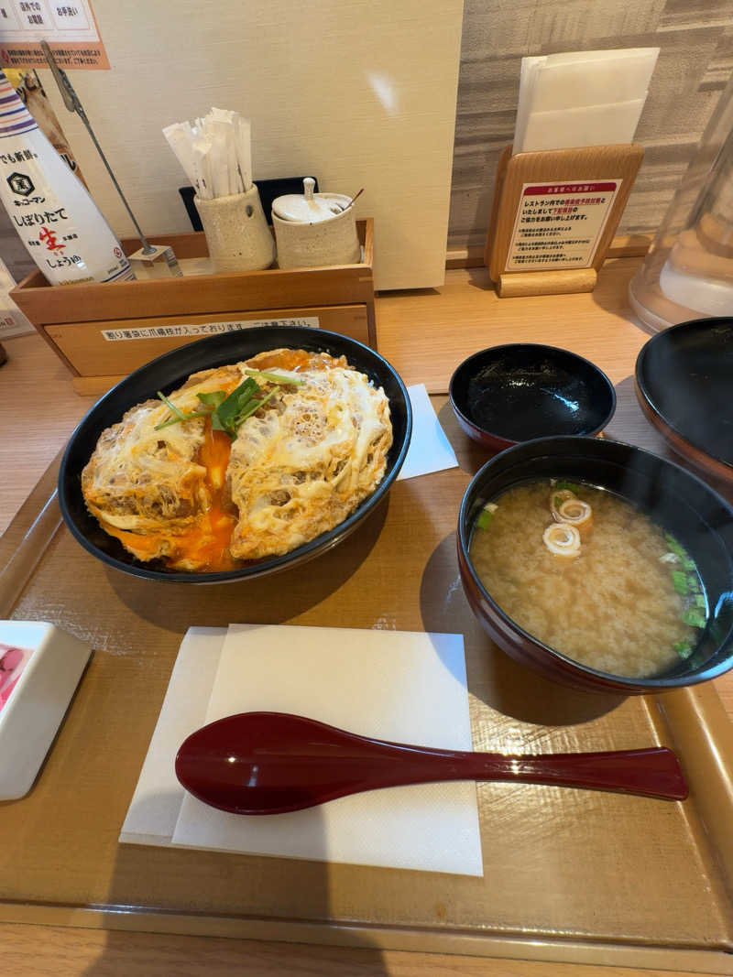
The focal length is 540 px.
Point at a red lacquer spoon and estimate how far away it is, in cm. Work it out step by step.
Location: (364, 763)
Edges: (176, 759), (680, 771)
Size in the image = sqrt((680 - 176)**2 + (771 - 759)**2) = 504 px
True size ~ 19.2 cm
Depth = focal length * true size / size in the image = 540 * 19.2 / 504 = 20.6 cm
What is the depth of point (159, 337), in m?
0.342
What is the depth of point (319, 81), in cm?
31.6
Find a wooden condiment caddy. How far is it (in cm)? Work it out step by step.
Location: (191, 309)
Edges: (37, 326), (374, 286)
Size in the image = sqrt((374 - 37)**2 + (326 - 286)**2) = 339 px
True size ~ 20.6 cm
Depth = focal length * true size / size in the image = 540 * 20.6 / 339 = 32.8 cm
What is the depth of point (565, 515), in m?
0.245
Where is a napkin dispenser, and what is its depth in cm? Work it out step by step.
Location: (566, 169)
Edges: (527, 294), (605, 52)
Size in the image = sqrt((605 - 527)**2 + (294 - 52)**2) = 254 px
True size ~ 15.7 cm
Depth = focal length * true size / size in the image = 540 * 15.7 / 254 = 33.4 cm
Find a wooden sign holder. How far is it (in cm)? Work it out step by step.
Location: (559, 174)
Edges: (497, 291), (629, 143)
Size in the image = sqrt((629 - 497)**2 + (291 - 143)**2) = 198 px
True size ~ 12.7 cm
Depth = focal length * true size / size in the image = 540 * 12.7 / 198 = 34.6 cm
